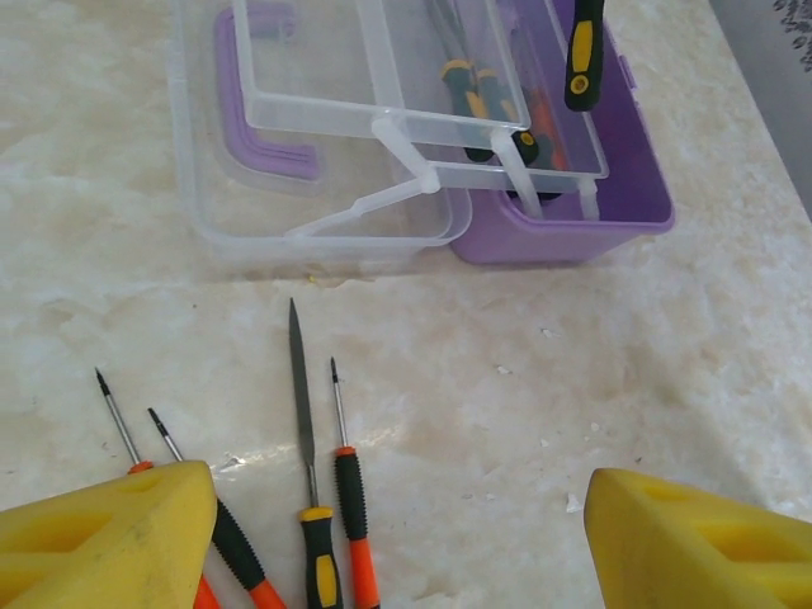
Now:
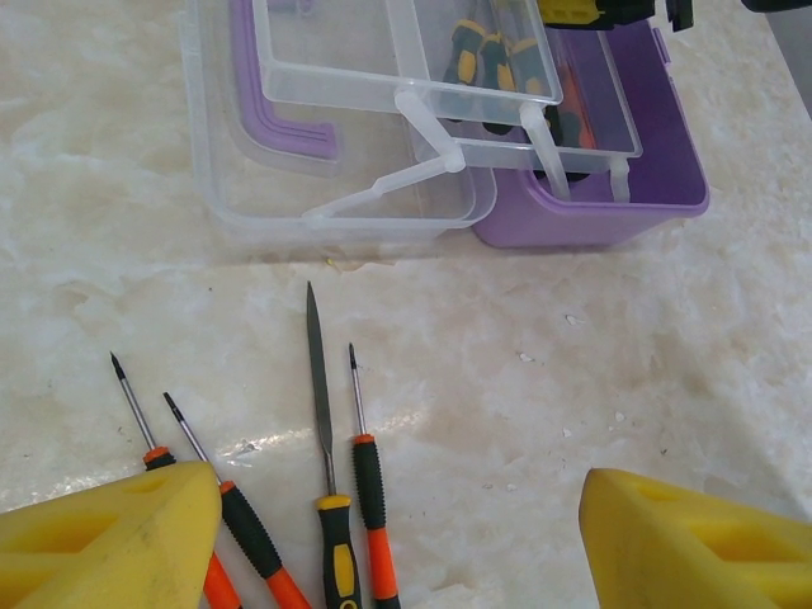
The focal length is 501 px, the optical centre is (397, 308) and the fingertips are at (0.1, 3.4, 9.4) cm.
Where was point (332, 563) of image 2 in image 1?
[314, 574]
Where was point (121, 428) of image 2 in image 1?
[105, 443]
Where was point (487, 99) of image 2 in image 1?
[459, 125]
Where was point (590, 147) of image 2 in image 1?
[560, 169]
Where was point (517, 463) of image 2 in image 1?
[495, 473]
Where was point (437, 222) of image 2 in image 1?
[415, 240]
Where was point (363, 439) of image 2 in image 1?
[345, 451]
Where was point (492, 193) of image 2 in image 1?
[468, 212]
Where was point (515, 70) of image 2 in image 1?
[485, 95]
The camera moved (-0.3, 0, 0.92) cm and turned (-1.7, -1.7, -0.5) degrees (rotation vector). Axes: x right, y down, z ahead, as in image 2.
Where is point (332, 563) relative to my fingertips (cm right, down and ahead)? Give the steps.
In image 1: (314, 574)
Lens distortion: small
Corrected for the turn = (314, 574) rotated by (1.7, 1.7, 0.5) degrees = (328, 553)
Shift in y = 553 − 563 = -10 px
Pixels from centre = 553 − 308 = 245 px
Depth = (focal length × move down − pixels from centre × move ahead) / shift = (501 × 0 − 245 × 0.92) / (-10) = (0 − 225.4) / (-10) = -225.4 / (-10) = 22.5 cm
Right of the camera ≈ -3.0 cm
Down from the camera ≈ 11.6 cm
From the fingertips = (right, down, depth) − fingertips = (-3.0, 11.6, 22.5) − (0.1, 3.4, 9.4) = (-3.1, 8.2, 13.1) cm
Between the fingers? no
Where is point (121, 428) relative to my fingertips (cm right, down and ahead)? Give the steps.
In image 1: (105, 443)
Lens distortion: small
Corrected for the turn = (105, 443) rotated by (1.7, 1.7, 0.5) degrees = (126, 423)
Shift in x = 126 − 121 = 5 px, too small to triangulate
Estimated depth ≈ 22.7 cm
Right of the camera ≈ -12.7 cm
Down from the camera ≈ 5.5 cm
From the fingertips = (right, down, depth) − fingertips = (-12.7, 5.5, 22.7) − (0.1, 3.4, 9.4) = (-12.8, 2.1, 13.3) cm
Between the fingers? no
